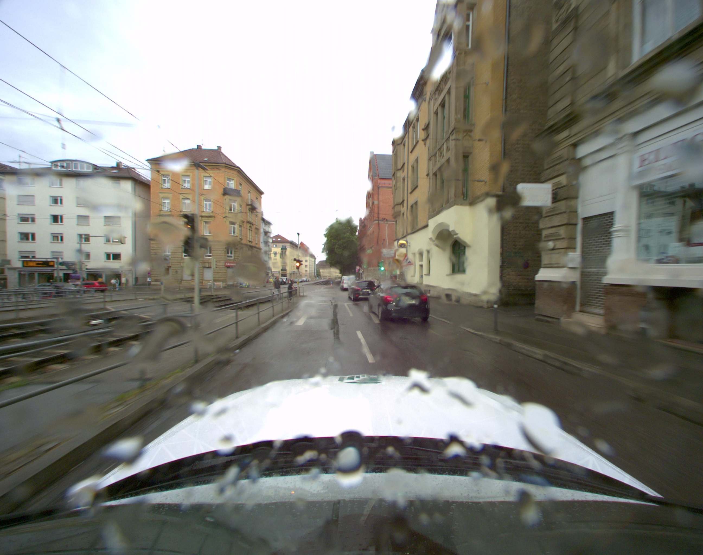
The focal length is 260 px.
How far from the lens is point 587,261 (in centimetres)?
695

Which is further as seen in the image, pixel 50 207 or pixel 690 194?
pixel 50 207

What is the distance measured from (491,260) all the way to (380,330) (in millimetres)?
5941

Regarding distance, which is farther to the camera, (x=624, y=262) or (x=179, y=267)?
(x=179, y=267)

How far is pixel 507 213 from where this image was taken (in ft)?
35.9

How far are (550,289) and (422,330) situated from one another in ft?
12.4

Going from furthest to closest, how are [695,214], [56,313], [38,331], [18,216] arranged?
1. [18,216]
2. [56,313]
3. [38,331]
4. [695,214]

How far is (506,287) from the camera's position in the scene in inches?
434

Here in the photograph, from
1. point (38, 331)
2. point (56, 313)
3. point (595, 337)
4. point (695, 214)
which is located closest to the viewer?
point (595, 337)

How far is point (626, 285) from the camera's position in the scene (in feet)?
18.4

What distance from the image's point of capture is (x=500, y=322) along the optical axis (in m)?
8.02

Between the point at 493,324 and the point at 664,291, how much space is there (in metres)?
3.22

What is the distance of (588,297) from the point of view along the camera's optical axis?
7.01 m

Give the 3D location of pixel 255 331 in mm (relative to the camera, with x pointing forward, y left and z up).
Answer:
(7298, 2809, -1506)

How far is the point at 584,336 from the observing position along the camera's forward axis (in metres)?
5.78

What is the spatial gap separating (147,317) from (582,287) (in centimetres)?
1491

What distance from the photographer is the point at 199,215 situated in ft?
28.2

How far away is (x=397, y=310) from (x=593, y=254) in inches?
217

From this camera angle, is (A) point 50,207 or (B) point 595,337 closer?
(B) point 595,337

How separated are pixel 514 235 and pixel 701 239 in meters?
6.15

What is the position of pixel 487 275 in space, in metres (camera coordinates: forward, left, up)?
(10.99, -5.47, 0.02)

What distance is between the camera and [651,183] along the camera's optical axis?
5806 mm

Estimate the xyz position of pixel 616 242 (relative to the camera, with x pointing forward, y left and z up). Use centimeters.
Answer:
(589, -583, 75)
